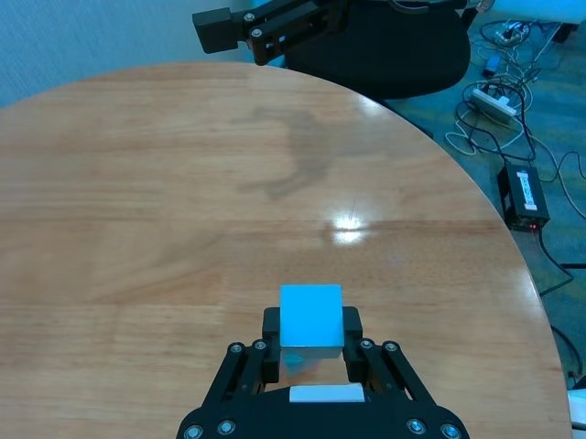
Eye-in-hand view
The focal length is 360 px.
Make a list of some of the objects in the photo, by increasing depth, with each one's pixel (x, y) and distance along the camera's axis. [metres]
1. black chair: [383, 52]; 0.964 m
2. black power adapter: [524, 206]; 1.169 m
3. white power strip: [499, 109]; 1.462 m
4. black power adapter: [493, 63]; 1.697 m

